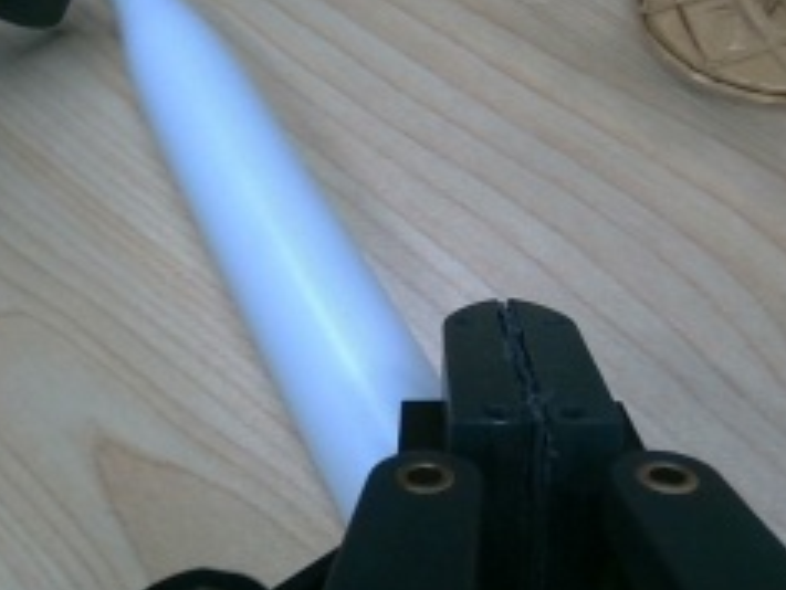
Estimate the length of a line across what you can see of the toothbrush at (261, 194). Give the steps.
Real size: about 2.4 cm
Edge pixels: (200, 226), (307, 172)
Apparent size = sqrt((307 - 200)^2 + (226 - 172)^2) = 120 px
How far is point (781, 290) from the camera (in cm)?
14.0
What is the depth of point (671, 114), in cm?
16.1
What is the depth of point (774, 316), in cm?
13.8
